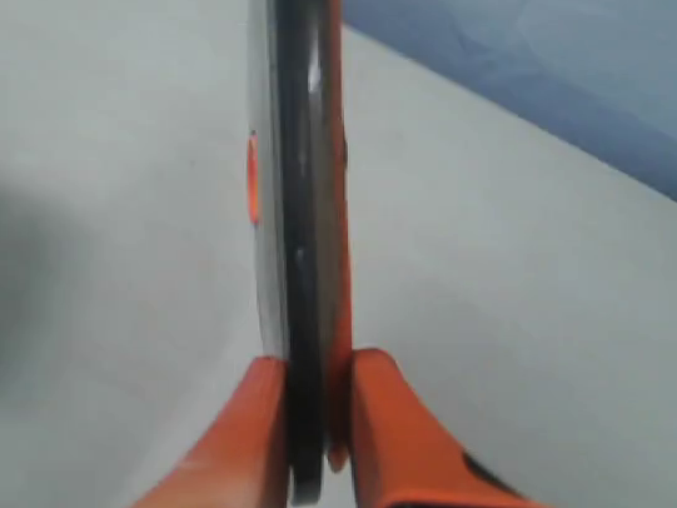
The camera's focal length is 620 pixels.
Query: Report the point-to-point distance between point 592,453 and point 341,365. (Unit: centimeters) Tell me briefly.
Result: It's about 39.7 centimeters.
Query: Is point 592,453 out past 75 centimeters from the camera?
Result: No.
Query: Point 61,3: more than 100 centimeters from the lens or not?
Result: No.
